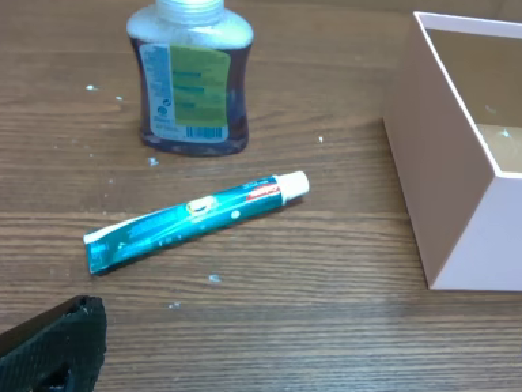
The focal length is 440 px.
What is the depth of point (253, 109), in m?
0.398
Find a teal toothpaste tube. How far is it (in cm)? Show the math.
Location: (137, 237)
Edge pixels: (87, 256), (305, 175)
Size in the image = √((305 − 87)² + (256 − 175)²) = 233 px
True size ≈ 14.6 cm
Depth = focal length × true size / size in the image = 440 × 14.6 / 233 = 27.6 cm
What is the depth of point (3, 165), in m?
0.309
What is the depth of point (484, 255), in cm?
25.4
